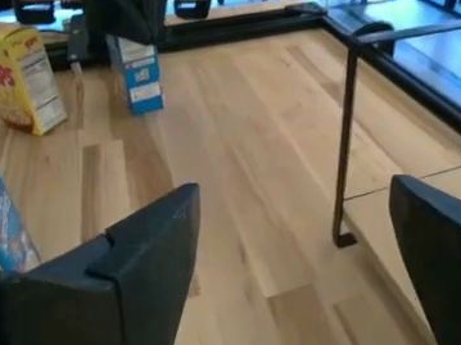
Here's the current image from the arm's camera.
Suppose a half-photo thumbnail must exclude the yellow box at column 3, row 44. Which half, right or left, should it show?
right

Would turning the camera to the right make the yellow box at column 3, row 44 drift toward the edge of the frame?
yes

